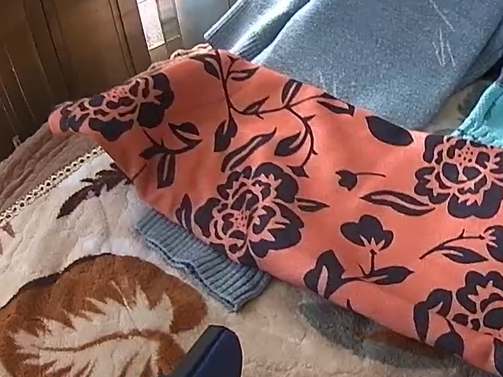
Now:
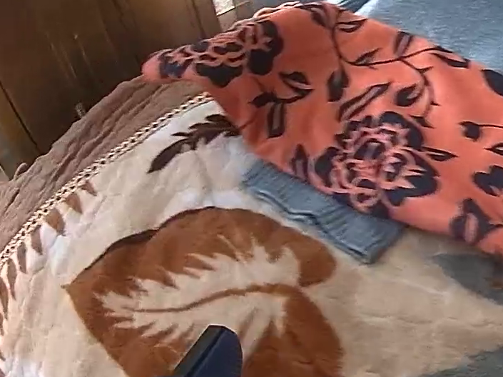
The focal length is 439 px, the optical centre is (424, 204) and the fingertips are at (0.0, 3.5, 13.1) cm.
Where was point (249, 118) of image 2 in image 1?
[139, 169]
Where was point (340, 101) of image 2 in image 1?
[225, 152]
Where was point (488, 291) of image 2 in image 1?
[348, 341]
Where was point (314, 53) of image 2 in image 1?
[205, 103]
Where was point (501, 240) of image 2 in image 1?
[353, 293]
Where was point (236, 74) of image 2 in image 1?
[126, 128]
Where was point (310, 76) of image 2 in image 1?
[199, 127]
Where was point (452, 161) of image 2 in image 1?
[324, 211]
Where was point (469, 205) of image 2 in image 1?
[327, 258]
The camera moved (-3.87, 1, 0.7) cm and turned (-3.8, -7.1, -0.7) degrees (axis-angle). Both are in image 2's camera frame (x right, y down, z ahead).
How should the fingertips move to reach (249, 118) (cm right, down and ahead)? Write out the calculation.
In image 1: (139, 169)
Lens distortion: too large to triangulate
Estimated depth: about 21.5 cm
Right of the camera: about -9.2 cm
Down from the camera: about -4.5 cm
Offset = (right, down, depth) - fingertips = (-9.2, -4.5, 21.5) - (0.0, 3.5, 13.1) = (-9.2, -8.0, 8.4) cm
Between the fingers? no
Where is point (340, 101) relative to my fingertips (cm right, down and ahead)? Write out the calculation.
In image 1: (225, 152)
Lens distortion: too large to triangulate
Estimated depth: about 24.7 cm
Right of the camera: about -4.9 cm
Down from the camera: about -6.0 cm
Offset = (right, down, depth) - fingertips = (-4.9, -6.0, 24.7) - (0.0, 3.5, 13.1) = (-4.9, -9.5, 11.6) cm
Between the fingers? no
